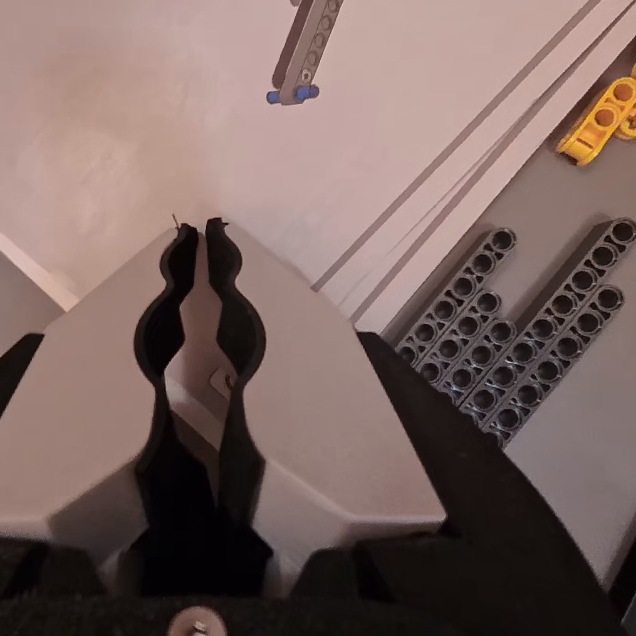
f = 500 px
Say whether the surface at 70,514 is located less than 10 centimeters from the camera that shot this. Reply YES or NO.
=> YES
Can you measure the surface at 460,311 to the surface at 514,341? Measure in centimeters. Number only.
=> 1.5
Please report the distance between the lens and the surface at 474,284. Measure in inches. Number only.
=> 5.8
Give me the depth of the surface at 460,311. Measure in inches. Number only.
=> 5.8
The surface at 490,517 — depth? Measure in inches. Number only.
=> 2.9
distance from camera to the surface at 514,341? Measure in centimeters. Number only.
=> 14.8
